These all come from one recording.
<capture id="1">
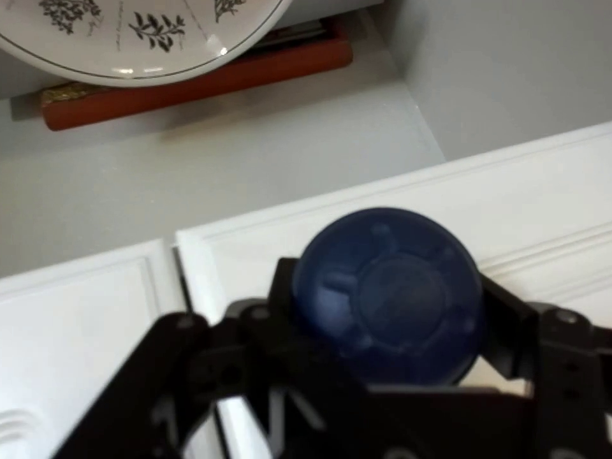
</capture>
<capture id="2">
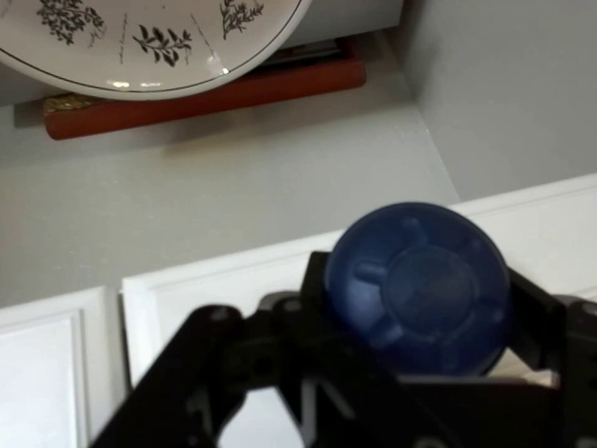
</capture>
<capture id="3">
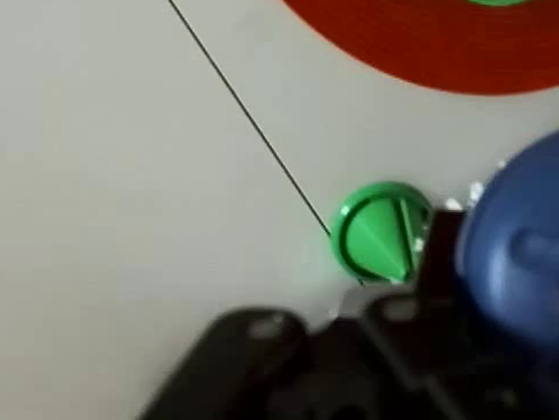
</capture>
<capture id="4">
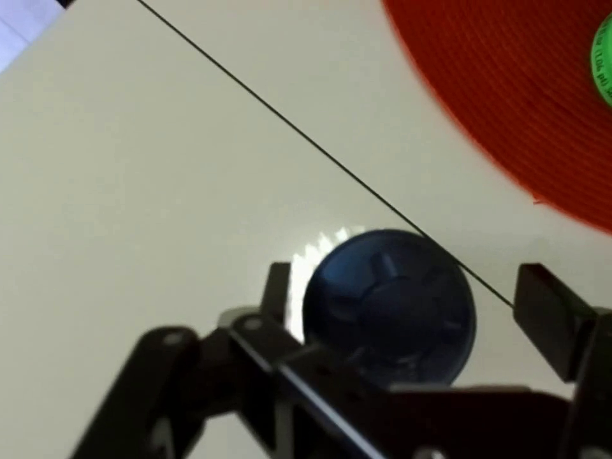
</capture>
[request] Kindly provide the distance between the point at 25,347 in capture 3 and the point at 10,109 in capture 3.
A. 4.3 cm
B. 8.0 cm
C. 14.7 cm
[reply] C
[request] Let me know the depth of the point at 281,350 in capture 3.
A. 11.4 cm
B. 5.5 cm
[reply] A
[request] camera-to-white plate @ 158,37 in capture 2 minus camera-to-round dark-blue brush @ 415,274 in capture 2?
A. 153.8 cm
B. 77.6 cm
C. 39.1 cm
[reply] C
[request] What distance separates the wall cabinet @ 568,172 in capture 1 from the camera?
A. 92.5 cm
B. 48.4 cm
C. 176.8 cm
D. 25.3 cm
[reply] D
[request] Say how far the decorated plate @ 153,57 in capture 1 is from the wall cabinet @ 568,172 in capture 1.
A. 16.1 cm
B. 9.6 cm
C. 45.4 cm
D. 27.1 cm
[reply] C
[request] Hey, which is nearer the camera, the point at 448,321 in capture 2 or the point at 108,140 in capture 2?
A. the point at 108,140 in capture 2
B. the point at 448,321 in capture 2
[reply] B
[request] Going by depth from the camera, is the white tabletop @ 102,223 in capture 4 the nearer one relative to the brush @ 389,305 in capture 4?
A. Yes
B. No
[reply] B
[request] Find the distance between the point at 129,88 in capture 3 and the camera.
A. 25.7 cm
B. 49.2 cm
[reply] B
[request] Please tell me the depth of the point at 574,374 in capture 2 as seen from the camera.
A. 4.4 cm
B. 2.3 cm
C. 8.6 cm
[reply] C
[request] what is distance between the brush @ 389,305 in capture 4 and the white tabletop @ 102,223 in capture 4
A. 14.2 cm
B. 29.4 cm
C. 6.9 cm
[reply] A
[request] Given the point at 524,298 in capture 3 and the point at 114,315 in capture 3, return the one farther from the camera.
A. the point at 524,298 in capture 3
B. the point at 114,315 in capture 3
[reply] B
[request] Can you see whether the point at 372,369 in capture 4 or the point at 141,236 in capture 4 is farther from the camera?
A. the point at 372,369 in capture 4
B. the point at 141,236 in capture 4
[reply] B
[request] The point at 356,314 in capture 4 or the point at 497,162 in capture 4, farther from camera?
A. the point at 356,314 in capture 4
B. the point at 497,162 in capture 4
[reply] B
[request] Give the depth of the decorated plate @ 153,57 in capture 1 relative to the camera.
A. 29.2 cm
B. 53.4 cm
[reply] B
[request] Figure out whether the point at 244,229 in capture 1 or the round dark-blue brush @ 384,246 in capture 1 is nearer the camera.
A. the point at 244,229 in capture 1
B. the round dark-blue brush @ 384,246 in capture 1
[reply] B
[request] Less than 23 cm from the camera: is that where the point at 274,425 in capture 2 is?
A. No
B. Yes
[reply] B
